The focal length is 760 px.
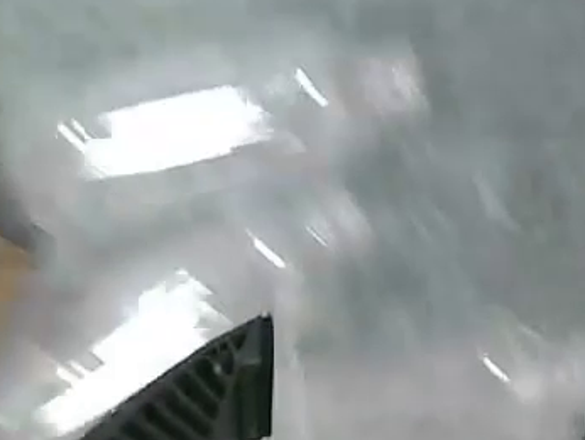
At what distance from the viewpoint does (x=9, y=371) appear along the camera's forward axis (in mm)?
249

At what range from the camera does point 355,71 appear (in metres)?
0.23

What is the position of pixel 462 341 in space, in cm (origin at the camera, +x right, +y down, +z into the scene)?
(4.9, 3.5, 21.8)

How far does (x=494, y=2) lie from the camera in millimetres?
217

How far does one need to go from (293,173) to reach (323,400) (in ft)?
0.22

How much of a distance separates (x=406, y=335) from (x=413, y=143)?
0.06 m

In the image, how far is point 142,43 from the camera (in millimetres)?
239

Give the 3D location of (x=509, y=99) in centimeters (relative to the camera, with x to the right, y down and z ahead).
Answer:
(6.2, -3.5, 21.6)

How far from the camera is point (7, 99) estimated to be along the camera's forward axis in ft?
0.81

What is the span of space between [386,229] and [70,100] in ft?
0.35

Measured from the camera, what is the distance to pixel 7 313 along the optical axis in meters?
0.25

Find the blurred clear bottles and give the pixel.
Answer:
[210,126]

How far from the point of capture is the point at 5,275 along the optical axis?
0.777ft

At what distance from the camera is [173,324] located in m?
0.24

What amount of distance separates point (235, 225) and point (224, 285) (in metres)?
0.02
